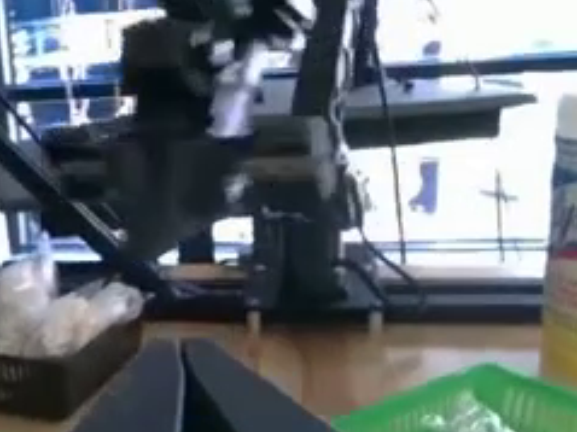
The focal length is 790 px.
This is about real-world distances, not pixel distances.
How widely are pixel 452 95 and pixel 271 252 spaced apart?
0.556m

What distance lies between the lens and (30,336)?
560mm

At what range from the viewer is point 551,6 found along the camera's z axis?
3.491m

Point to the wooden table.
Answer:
[426, 365]

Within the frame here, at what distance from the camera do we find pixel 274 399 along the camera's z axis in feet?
0.279

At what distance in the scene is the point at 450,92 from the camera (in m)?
1.216

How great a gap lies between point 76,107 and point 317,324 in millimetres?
2923

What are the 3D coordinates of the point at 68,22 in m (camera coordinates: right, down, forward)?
(-0.966, -0.859, 3.369)

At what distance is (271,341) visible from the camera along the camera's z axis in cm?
69.8

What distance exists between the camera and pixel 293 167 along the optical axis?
49.0 cm

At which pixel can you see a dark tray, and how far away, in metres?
(47, 370), 0.532 metres

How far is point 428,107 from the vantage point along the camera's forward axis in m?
1.154

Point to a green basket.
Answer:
(505, 418)

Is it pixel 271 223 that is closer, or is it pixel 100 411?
pixel 100 411

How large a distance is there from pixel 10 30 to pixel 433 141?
2722 mm

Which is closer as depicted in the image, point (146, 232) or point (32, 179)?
point (146, 232)

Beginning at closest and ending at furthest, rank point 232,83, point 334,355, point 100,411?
point 100,411
point 232,83
point 334,355

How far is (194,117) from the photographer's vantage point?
47.5cm

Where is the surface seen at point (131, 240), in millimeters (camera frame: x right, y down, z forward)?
(-91, 14, 450)

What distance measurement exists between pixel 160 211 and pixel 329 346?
0.916ft
